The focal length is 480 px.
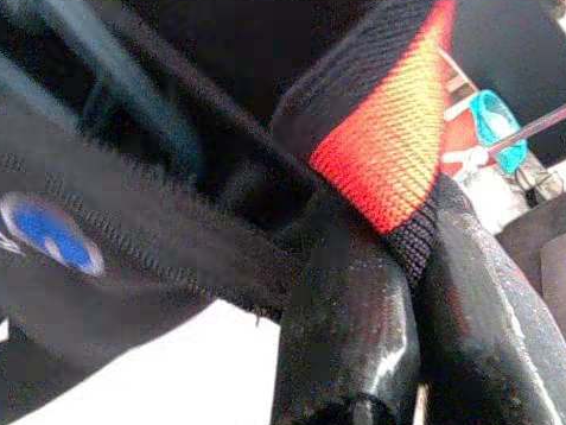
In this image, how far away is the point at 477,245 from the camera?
0.063 meters

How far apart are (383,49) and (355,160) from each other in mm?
15

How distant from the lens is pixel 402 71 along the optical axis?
0.060m

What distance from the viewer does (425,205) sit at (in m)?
0.063

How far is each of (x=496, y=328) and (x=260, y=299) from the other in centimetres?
4.0

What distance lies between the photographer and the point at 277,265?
3.13 inches

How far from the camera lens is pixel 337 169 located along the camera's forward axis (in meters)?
0.064

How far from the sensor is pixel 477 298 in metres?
0.058

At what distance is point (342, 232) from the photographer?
64mm

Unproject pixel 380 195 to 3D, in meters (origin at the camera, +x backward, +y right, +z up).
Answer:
(-0.063, 0.013, 0.002)

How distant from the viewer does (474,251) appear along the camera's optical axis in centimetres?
6.2

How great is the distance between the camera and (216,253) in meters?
0.085

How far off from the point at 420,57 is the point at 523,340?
3.7 cm

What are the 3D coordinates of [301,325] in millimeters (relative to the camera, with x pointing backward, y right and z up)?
(-59, 2, -14)

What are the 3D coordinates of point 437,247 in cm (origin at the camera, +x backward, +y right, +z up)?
(-6.3, 2.1, -0.5)
